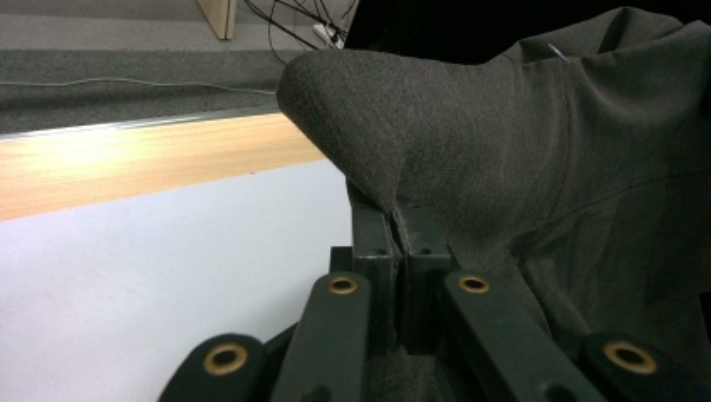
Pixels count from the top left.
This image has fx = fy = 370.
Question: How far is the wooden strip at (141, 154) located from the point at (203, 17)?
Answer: around 162.8 cm

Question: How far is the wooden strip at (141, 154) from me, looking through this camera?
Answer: around 35.6 cm

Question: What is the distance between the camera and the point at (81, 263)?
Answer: around 26.1 cm

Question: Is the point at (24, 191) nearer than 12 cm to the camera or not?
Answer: no

